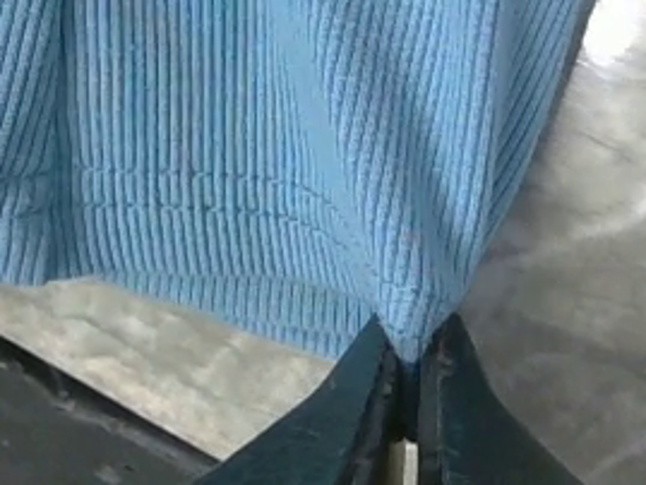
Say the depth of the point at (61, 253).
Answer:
It's roughly 6.0 in from the lens.
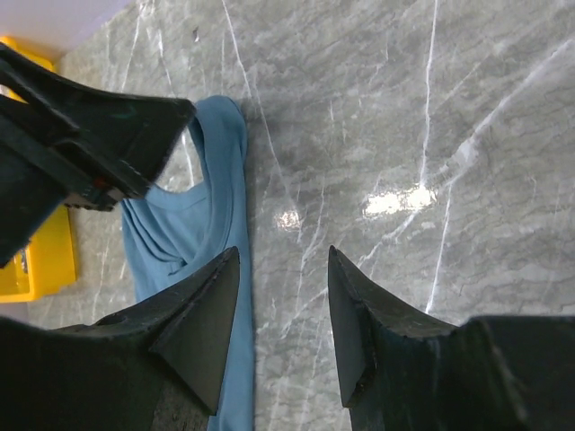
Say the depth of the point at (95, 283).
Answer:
It's roughly 19.5 in from the lens.
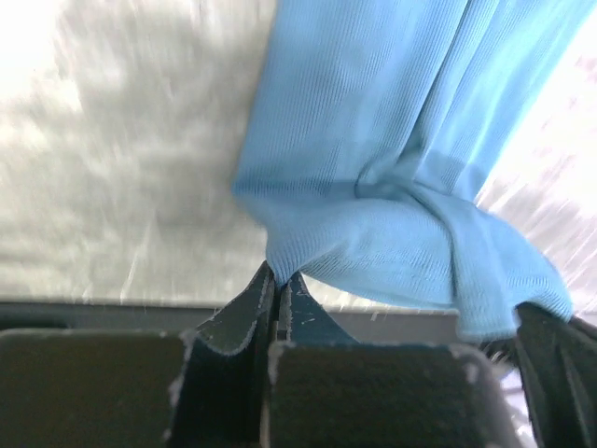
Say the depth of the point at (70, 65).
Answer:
It's roughly 5.1 in from the lens.
